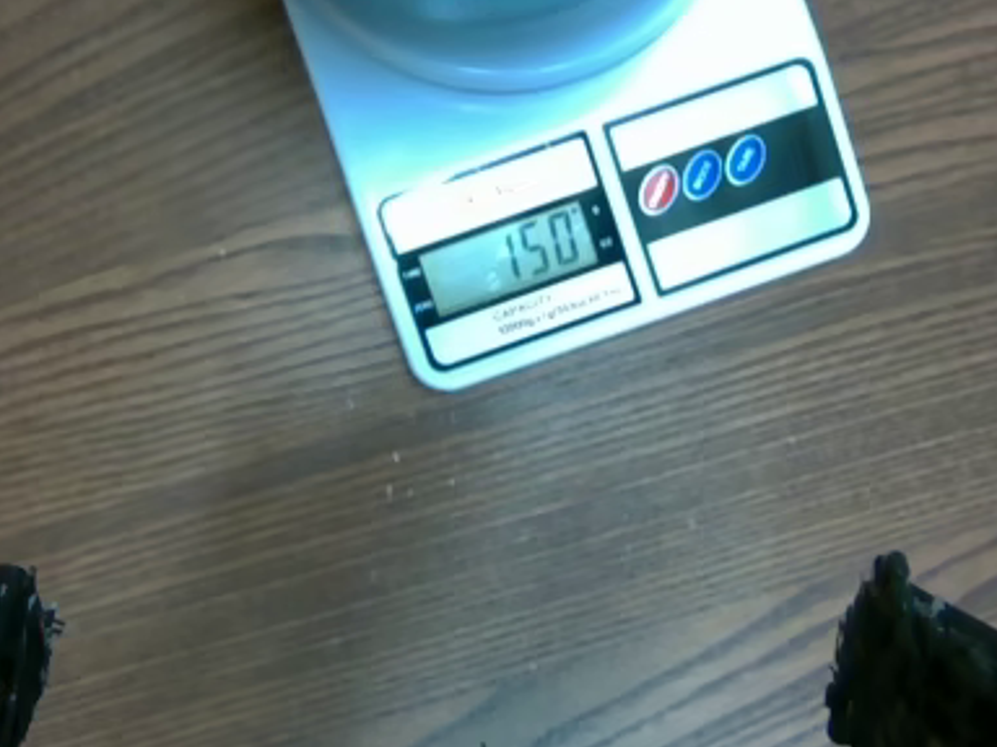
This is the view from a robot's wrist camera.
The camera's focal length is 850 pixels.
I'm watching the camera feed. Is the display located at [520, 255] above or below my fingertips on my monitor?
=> above
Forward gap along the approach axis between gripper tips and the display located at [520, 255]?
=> around 171 mm
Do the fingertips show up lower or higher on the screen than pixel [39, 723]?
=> higher
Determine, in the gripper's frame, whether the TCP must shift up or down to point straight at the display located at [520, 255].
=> down
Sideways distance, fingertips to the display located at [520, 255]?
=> 20 mm to the right
